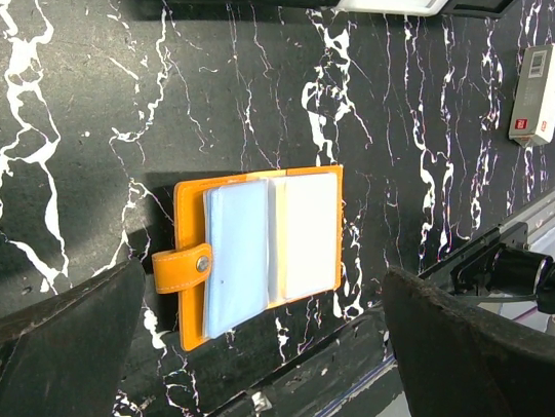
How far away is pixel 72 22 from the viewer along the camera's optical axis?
0.20 metres

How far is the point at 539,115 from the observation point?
0.50 metres

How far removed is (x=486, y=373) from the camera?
7.8cm

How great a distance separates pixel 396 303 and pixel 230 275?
137 mm

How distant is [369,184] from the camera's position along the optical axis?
36.2 cm

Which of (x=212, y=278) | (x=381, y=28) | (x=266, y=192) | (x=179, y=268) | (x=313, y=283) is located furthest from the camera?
(x=381, y=28)

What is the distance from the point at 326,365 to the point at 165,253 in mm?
213

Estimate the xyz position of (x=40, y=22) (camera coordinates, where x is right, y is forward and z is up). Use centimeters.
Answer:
(-11.4, 18.9, 8.9)

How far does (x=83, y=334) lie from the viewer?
0.10 metres

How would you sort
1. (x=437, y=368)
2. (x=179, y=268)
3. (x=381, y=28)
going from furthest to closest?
(x=381, y=28), (x=179, y=268), (x=437, y=368)

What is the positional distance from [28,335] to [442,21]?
43.7 centimetres

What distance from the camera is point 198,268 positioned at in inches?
8.79

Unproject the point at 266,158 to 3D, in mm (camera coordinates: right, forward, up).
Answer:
(-8, 286, 35)

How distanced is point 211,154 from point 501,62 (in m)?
0.41

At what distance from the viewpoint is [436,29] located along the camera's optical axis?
1.295 feet

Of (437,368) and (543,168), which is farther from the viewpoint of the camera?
(543,168)

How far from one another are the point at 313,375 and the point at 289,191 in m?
0.17

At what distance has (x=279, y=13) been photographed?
27.6 centimetres

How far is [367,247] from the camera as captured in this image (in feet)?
1.23

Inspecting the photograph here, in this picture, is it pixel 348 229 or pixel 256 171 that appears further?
pixel 348 229

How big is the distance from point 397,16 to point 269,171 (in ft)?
0.63

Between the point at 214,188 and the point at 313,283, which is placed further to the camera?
the point at 313,283

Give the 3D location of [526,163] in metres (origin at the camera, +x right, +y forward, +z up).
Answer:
(0.355, 0.580, 0.063)
